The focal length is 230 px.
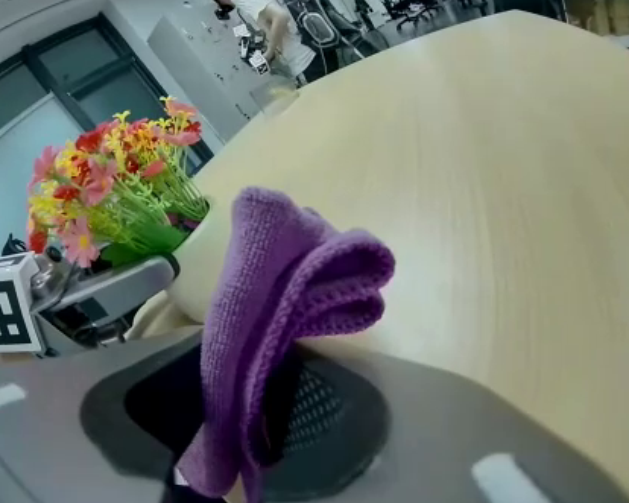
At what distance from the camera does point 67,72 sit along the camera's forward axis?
974mm

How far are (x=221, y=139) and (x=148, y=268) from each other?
2.66 metres

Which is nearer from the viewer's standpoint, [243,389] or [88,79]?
[243,389]

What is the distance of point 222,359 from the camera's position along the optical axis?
7.6cm

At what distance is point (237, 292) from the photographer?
0.07m

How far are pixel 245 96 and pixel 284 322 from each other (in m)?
2.54

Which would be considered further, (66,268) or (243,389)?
(66,268)

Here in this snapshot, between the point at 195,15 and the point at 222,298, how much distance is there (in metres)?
2.80

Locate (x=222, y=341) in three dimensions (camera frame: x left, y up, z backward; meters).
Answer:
(0.030, -0.032, -0.075)

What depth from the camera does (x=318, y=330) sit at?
0.346 feet

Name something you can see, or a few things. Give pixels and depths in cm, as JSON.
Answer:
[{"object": "pot", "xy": [195, 262], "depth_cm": 15.5}, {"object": "cloth", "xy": [277, 287], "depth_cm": 8.5}]

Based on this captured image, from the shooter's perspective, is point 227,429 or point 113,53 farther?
point 113,53

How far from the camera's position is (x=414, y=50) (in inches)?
18.55

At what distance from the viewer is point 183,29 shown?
1.27 meters

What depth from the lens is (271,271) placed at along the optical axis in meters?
0.08

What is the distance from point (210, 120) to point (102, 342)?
8.661 feet

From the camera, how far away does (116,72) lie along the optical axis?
53.89 inches

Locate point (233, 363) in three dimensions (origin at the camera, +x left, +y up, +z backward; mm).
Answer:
(27, -42, -78)
